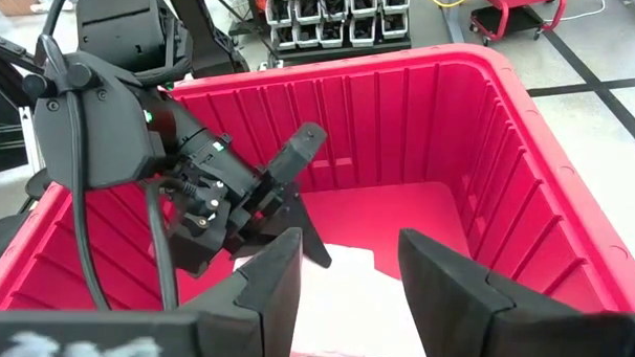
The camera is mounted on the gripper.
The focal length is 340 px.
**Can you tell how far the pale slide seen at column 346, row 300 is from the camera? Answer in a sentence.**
The pale slide seen at column 346, row 300 has a depth from the camera of 32.6 cm.

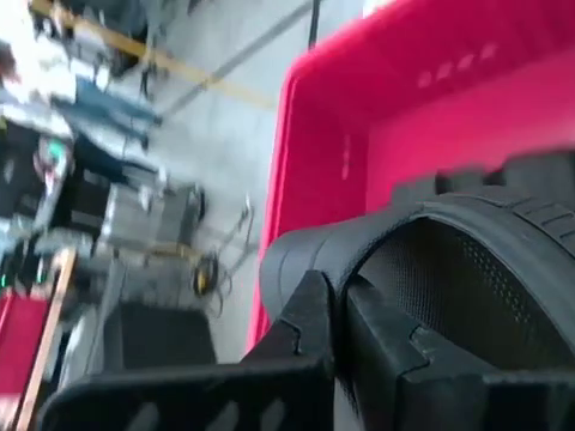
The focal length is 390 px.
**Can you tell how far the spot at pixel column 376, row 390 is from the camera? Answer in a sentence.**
The spot at pixel column 376, row 390 has a depth from the camera of 7.1 cm.

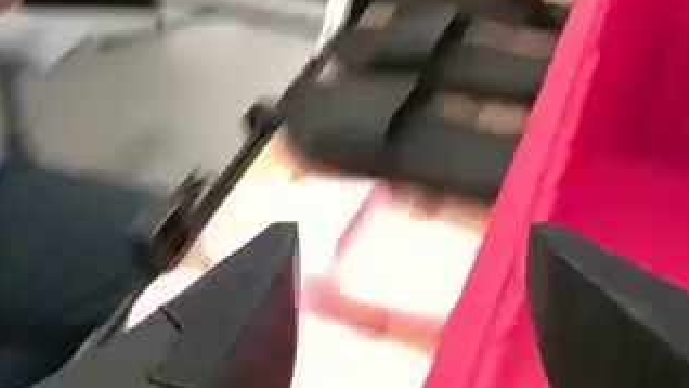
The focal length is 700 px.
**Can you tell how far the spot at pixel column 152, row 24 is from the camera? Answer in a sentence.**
The spot at pixel column 152, row 24 has a depth from the camera of 228.7 cm.

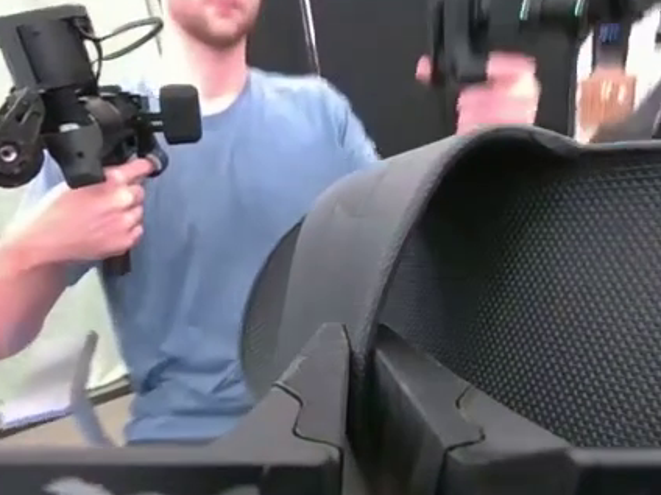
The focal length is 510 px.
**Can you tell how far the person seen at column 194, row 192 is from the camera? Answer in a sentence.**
The person seen at column 194, row 192 has a depth from the camera of 61.4 cm.

